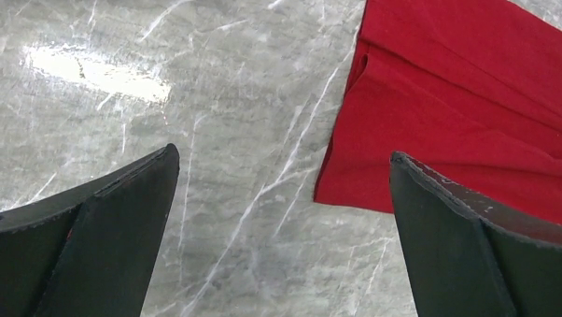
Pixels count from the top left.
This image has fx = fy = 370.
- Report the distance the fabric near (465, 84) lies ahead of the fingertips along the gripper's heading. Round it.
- The fingertips would come level with the fabric near (465, 84) after a forward move of 18 cm.
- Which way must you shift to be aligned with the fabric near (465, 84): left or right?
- To grasp the fabric near (465, 84), the jaws have to slide right.
